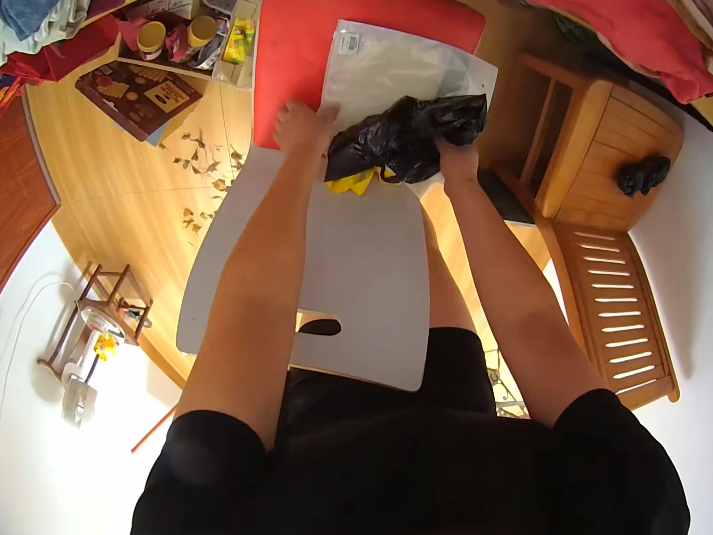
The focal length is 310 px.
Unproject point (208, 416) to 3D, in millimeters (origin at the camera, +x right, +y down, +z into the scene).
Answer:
(-112, 110, 190)

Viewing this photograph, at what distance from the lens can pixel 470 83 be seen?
0.44 meters

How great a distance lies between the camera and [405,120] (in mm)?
479

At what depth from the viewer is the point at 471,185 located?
1.385ft

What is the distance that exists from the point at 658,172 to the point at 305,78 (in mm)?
903

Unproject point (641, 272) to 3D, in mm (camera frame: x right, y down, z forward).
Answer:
(825, 15, 607)

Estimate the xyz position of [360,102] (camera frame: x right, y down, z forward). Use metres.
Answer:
(0.003, -0.292, 0.491)

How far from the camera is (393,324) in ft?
1.37

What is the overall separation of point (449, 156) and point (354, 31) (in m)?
0.26

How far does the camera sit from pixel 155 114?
0.65 m

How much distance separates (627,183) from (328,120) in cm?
69.6

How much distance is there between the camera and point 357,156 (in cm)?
50.9

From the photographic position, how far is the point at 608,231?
0.67m

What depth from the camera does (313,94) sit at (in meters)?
0.47

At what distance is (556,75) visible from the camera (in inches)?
22.33
